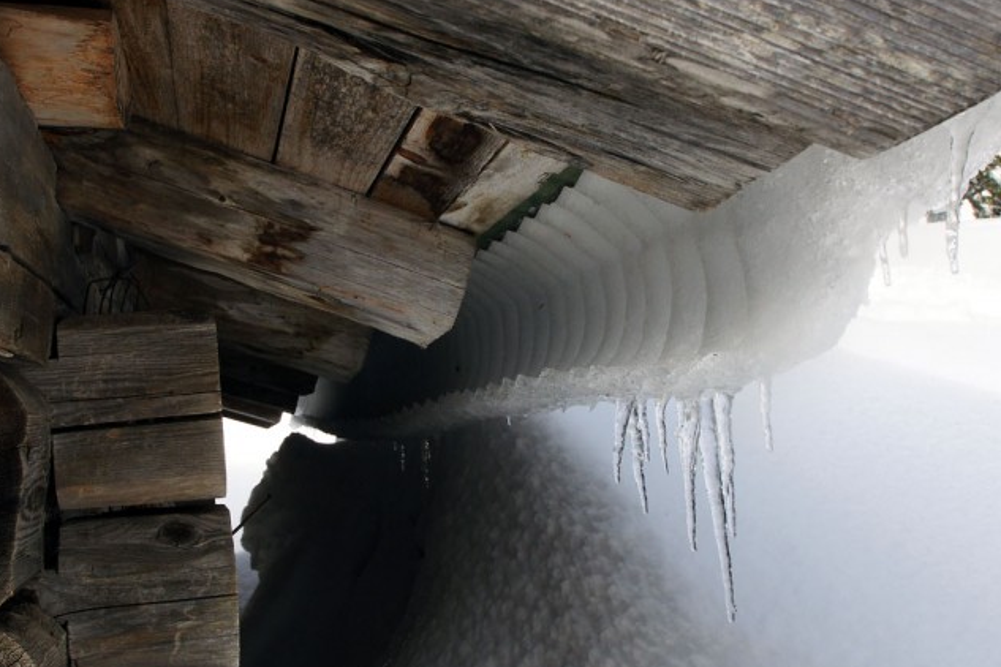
Q1. Could you work out the distance between the icicle located at x=720, y=481 and the wooden plank located at x=269, y=228 (mm)?
A1. Approx. 665 mm

Q2. From this vantage point, how far off is the icicle located at x=720, y=481 (mm)?
A2. Approx. 1464 mm

Q3. I want to know how far the wooden plank located at x=269, y=228 is from the camera. [mm]
A3. Approx. 1425 mm

